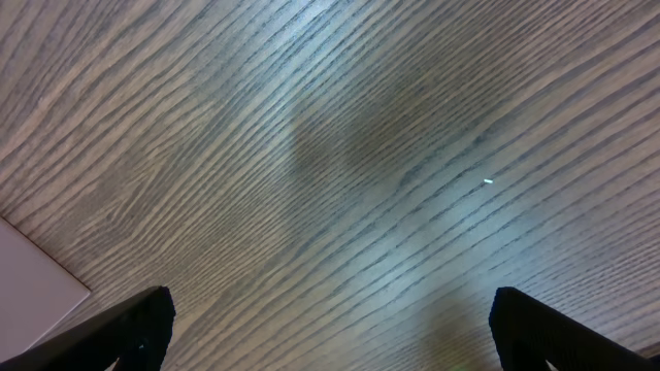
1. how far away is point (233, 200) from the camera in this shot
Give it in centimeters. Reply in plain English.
Looking through the camera, point (233, 200) is about 20.8 cm away.
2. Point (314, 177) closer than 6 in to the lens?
No
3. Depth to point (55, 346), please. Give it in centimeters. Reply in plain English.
From the viewpoint of this photo, point (55, 346) is 6.1 cm away.
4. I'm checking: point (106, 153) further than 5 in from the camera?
Yes
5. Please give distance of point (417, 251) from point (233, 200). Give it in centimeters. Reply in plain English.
Taking depth into account, point (417, 251) and point (233, 200) are 11.9 cm apart.
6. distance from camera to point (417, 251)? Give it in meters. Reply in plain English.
Along the camera's viewing axis, point (417, 251) is 0.209 m out.
